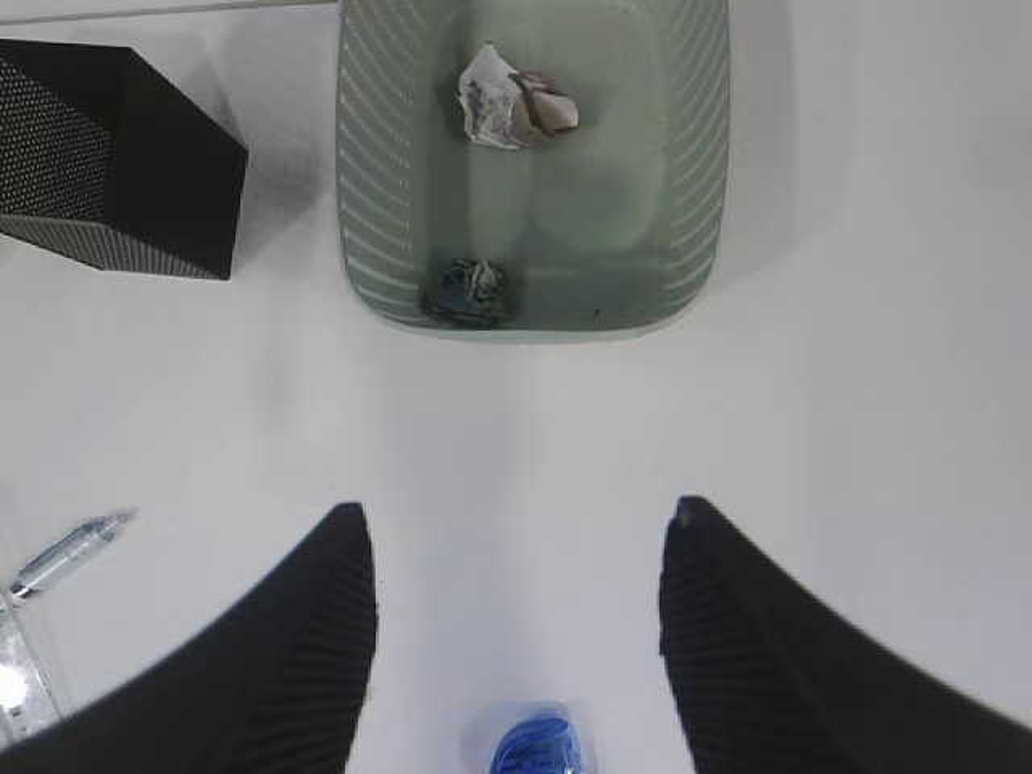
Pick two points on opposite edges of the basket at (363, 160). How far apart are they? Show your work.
Physical size ≈ 15.7 cm
Edges: (336, 169), (726, 169)
Apparent size = 726 - 336 = 390 px
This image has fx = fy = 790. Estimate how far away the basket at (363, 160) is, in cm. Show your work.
Depth = focal length * physical size / apparent size = 790 * 15.7 / 390 = 31.8 cm
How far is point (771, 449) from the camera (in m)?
0.375
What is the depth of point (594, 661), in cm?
37.0
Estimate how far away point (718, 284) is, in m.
0.388
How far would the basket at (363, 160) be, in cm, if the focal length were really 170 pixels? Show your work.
Depth = focal length * physical size / apparent size = 170 * 15.7 / 390 = 6.8 cm
